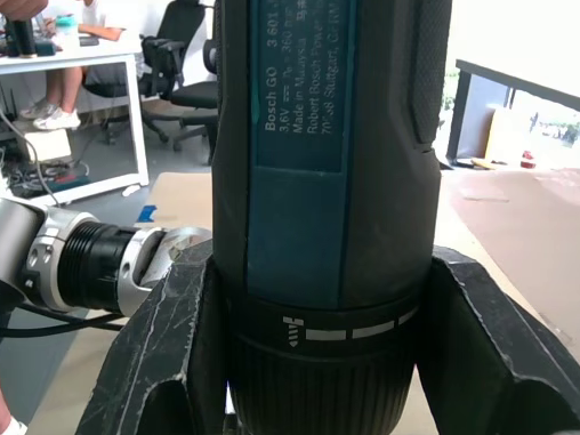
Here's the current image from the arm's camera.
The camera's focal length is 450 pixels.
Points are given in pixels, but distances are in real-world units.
The segment joining the spot at (403, 217) and the spot at (456, 295) has a length of 15 millimeters.
For the spot at (424, 147) versus the spot at (547, 196), closer to the camera is the spot at (424, 147).
The z-distance from the camera to the spot at (309, 30) is 59 millimeters.
